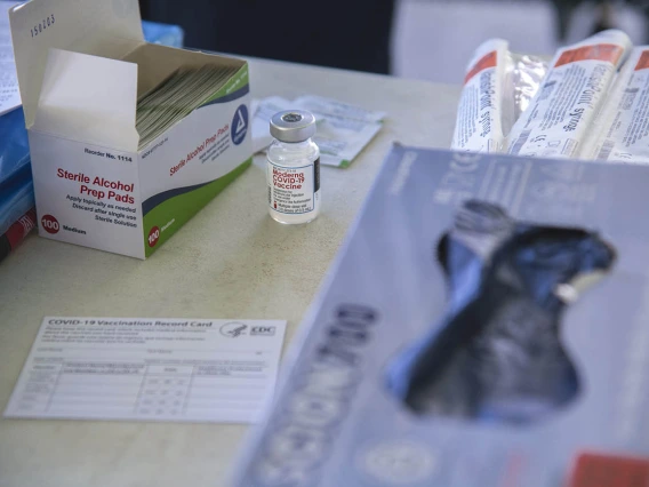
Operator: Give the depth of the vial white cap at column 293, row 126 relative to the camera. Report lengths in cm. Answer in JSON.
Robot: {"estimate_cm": 56.1}
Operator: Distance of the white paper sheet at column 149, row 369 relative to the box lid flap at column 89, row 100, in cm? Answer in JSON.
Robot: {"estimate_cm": 12.4}
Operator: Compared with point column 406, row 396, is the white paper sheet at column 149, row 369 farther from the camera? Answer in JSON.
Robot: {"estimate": true}
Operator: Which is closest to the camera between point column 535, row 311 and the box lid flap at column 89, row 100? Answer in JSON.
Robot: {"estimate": "point column 535, row 311"}
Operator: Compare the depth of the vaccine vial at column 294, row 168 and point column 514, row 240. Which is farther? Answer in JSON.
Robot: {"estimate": "vaccine vial at column 294, row 168"}
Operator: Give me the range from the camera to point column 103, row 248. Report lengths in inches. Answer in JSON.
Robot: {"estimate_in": 22.6}
